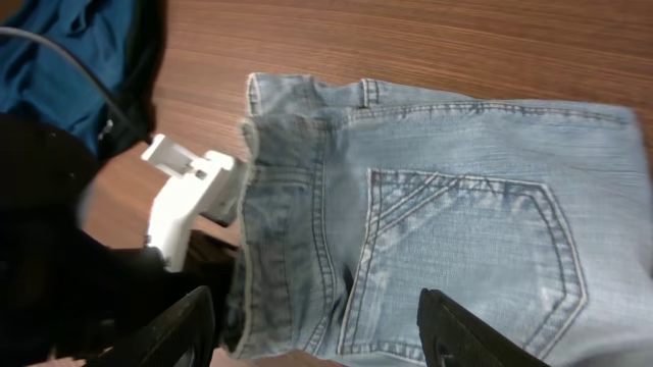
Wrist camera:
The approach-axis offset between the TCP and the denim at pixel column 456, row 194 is 15 centimeters.
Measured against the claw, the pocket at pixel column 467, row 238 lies right.
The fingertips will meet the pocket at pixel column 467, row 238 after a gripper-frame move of 10 centimeters to the right, 6 centimeters down and 13 centimeters forward.
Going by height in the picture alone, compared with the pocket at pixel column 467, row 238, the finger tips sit lower.
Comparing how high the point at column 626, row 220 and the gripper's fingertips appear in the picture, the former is higher.
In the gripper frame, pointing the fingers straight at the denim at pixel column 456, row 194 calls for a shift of 10 centimeters to the right and 4 centimeters down.
